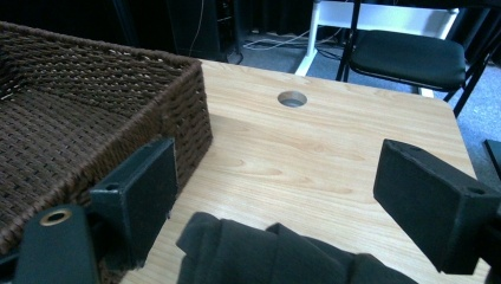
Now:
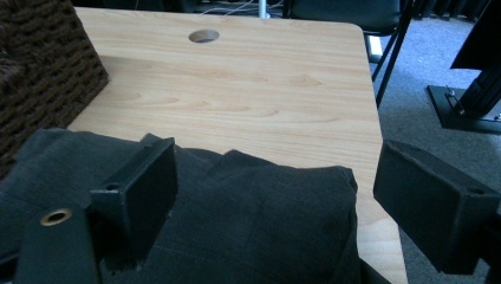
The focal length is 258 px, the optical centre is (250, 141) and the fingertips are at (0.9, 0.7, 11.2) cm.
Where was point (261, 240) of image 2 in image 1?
out of view
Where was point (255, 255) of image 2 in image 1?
out of view
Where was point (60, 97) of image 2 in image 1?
[183, 164]
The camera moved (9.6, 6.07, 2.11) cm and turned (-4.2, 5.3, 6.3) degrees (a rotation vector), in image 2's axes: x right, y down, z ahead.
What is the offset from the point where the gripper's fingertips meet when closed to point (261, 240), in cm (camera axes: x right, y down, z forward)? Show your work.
In image 1: out of view, so can't triangulate
Estimated depth ≈ 13.9 cm
Right of the camera = (x − centre x) × depth / focal length = (261 − 250) × 13.9 / 258 = 0.6 cm
Down from the camera = (y − centre y) × depth / focal length = (240 − 141) × 13.9 / 258 = 5.3 cm
Offset = (right, down, depth) − fingertips = (0.6, 5.3, 13.9) − (0.9, 0.7, 11.2) = (-0.3, 4.6, 2.7) cm
Between the fingers? no
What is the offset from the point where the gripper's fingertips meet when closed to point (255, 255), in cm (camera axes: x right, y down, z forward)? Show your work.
In image 1: out of view, so can't triangulate
Estimated depth ≈ 13.6 cm
Right of the camera = (x − centre x) × depth / focal length = (255 − 250) × 13.6 / 258 = 0.3 cm
Down from the camera = (y − centre y) × depth / focal length = (255 − 141) × 13.6 / 258 = 6.0 cm
Offset = (right, down, depth) − fingertips = (0.3, 6.0, 13.6) − (0.9, 0.7, 11.2) = (-0.6, 5.3, 2.4) cm
Between the fingers? no
